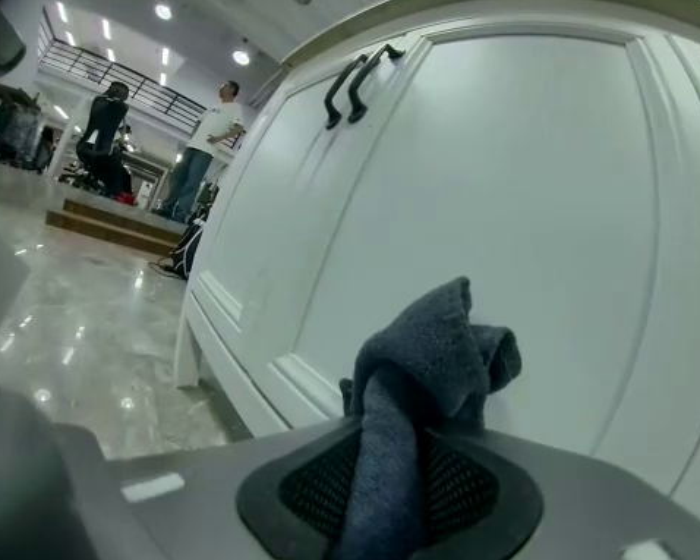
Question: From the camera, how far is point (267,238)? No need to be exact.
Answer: 0.23 m

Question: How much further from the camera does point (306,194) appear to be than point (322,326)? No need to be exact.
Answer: 0.05 m

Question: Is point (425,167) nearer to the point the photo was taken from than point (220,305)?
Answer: Yes

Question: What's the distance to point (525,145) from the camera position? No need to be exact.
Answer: 0.09 m

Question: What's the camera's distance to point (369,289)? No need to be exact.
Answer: 0.13 m

